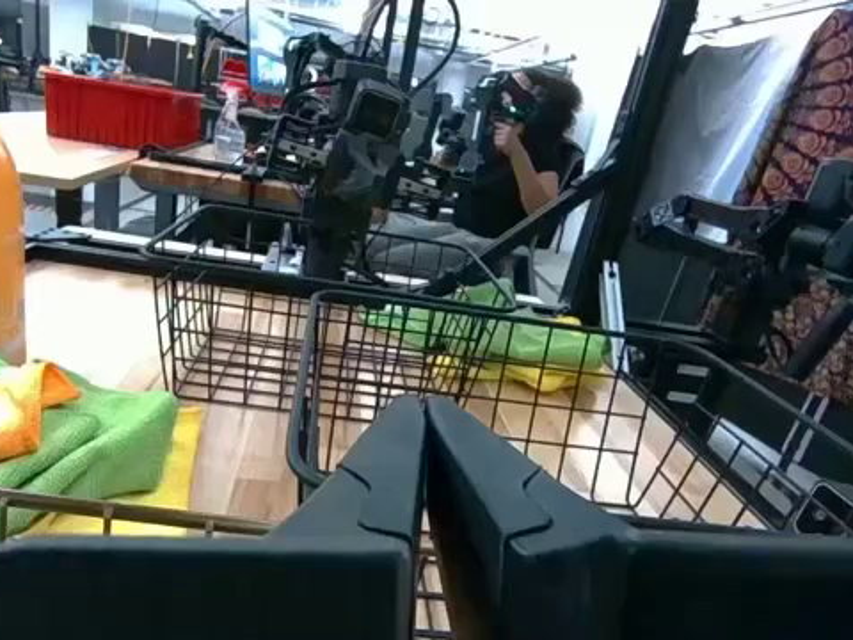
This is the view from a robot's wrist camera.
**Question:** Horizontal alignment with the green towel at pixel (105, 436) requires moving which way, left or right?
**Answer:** Left.

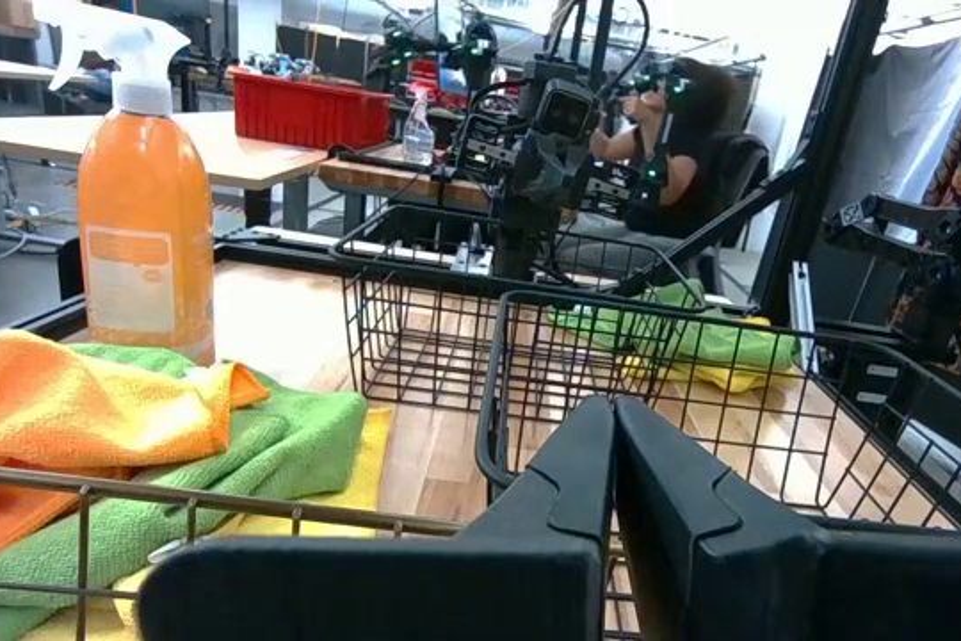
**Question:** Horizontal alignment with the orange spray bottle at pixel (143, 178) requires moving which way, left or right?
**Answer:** Left.

